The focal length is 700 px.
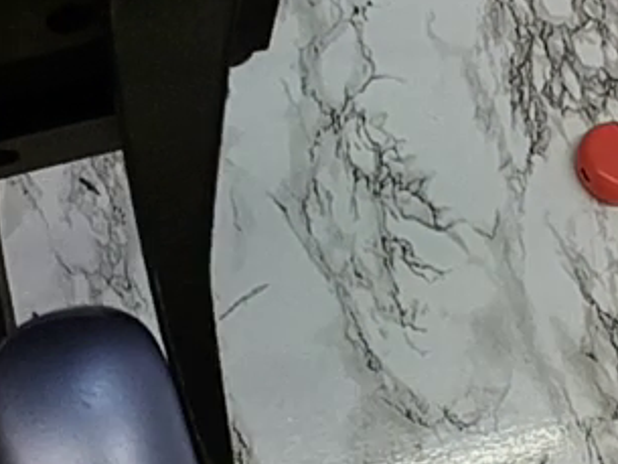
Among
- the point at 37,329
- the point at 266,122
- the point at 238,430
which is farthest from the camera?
the point at 266,122

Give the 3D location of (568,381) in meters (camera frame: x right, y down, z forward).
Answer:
(0.132, 0.079, 0.338)

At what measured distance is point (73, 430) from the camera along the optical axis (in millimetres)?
85

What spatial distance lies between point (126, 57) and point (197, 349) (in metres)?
0.044

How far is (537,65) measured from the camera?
403 mm

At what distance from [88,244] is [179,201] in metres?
0.247

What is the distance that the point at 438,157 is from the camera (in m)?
0.372

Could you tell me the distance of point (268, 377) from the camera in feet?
1.053

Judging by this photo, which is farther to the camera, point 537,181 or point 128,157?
point 537,181

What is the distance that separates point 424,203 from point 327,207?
5.2cm

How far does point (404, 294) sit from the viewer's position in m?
0.343

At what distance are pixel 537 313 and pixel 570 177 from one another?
0.282 feet

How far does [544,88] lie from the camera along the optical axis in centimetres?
39.8

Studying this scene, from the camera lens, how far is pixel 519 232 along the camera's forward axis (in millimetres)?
363

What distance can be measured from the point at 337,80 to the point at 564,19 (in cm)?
16.4

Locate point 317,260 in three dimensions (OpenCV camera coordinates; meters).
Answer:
(0.004, 0.014, 0.344)

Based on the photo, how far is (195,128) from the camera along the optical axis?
100mm

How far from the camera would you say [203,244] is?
102mm

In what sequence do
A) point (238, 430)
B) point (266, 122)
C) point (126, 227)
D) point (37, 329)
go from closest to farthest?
point (37, 329) < point (238, 430) < point (126, 227) < point (266, 122)

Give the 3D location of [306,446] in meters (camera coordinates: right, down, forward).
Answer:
(-0.002, 0.098, 0.312)

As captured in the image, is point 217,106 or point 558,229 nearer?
point 217,106

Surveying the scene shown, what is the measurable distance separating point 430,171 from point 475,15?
0.116m

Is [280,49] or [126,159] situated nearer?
[126,159]
